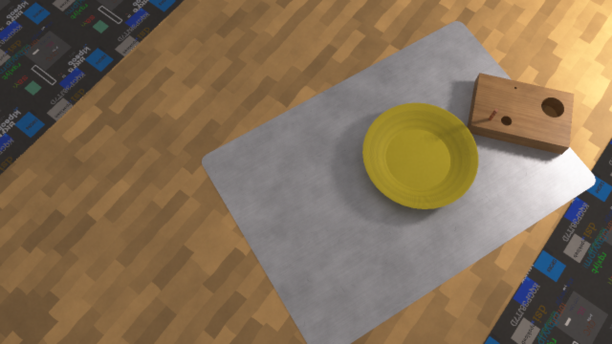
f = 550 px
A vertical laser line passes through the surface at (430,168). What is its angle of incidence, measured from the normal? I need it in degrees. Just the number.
0
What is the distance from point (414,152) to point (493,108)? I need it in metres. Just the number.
0.159
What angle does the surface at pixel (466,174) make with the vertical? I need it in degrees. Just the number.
60
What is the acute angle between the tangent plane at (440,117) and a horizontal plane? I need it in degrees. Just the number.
30
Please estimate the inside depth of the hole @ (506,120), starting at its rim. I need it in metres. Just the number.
0.017
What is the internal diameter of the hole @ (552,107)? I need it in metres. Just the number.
0.040
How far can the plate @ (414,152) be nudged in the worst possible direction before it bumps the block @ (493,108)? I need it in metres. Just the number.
0.006
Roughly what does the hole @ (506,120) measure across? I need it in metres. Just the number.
0.019
